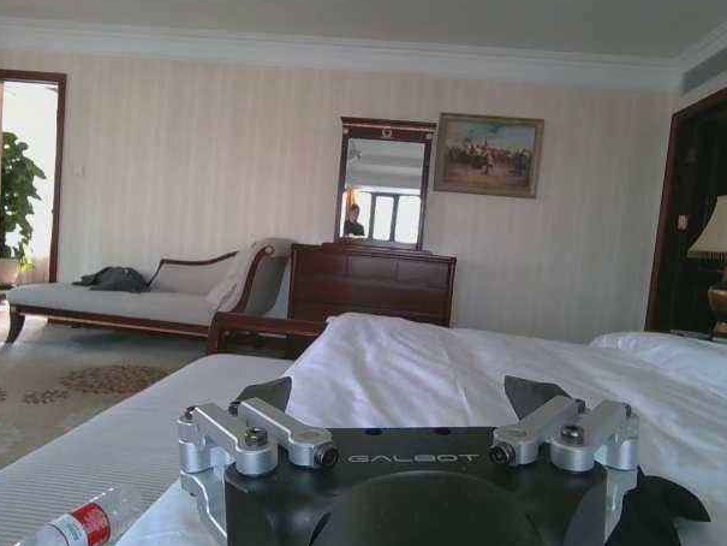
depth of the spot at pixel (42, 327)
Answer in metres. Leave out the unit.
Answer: 3.88
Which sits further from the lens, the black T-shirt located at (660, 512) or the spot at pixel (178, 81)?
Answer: spot at pixel (178, 81)
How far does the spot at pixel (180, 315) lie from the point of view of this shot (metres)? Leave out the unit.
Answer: 3.23
